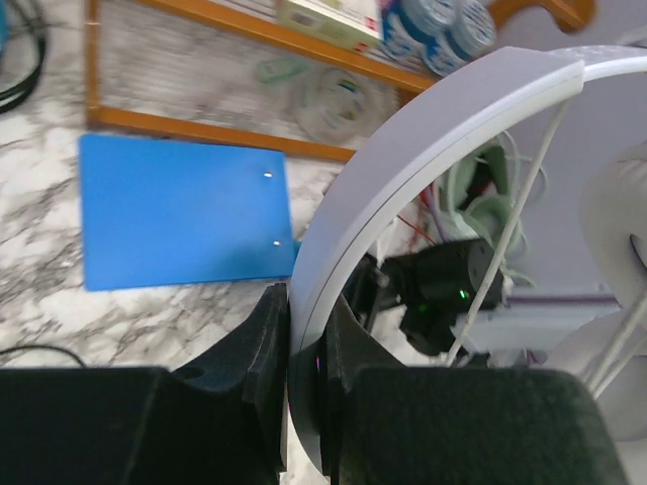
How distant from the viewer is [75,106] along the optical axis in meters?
0.406

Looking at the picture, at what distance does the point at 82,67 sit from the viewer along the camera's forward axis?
0.417 metres

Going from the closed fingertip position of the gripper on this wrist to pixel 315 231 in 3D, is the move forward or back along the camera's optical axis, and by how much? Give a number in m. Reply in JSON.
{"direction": "back", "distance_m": 0.043}

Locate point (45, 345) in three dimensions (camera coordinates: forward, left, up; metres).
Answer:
(0.354, 0.254, -0.088)

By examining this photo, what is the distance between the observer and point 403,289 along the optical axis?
1.330 feet

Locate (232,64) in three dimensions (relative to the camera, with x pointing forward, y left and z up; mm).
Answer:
(523, 126, 243)

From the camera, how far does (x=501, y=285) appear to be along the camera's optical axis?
0.386 m

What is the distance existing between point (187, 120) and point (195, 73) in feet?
0.270

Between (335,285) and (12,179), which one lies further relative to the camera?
(12,179)

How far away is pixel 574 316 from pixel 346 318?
321mm

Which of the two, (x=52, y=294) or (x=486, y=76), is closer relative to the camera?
(x=486, y=76)

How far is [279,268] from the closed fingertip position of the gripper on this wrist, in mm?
338

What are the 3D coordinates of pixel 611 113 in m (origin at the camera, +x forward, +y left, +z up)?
(0.590, -0.428, 0.202)

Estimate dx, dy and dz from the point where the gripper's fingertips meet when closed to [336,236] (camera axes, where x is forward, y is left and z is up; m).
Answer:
(-0.058, -0.009, 0.021)

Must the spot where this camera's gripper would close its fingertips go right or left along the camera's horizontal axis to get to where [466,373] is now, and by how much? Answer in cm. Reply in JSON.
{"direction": "right", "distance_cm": 1.9}

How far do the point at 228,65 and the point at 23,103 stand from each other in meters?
0.238

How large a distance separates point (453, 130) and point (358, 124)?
49.2 cm

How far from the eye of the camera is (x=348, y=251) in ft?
0.292

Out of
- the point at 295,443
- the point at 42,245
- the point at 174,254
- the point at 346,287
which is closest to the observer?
the point at 346,287

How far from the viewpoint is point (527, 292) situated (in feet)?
1.281

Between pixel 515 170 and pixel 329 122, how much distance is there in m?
0.350

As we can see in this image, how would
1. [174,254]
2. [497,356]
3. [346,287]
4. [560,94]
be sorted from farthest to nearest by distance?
[497,356] > [174,254] > [346,287] > [560,94]

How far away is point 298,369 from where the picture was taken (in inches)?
4.17

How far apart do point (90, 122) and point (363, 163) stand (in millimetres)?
404

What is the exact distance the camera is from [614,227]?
0.485 ft

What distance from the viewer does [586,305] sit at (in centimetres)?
34.8
